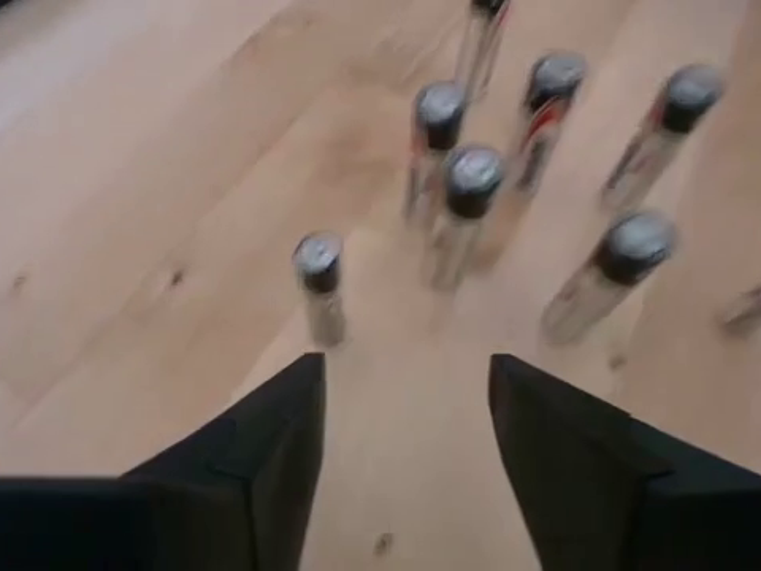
The horizontal offset in the image from the tool tip to the silvery battery at (692, 92) is 3 inches right.
The fingertips would draw level with the silvery battery at (692, 92) after a forward move of 2 inches.
In the eye-in-hand camera, the up/down gap between the gripper's aim and the silvery battery at (692, 92) is 2 inches up.
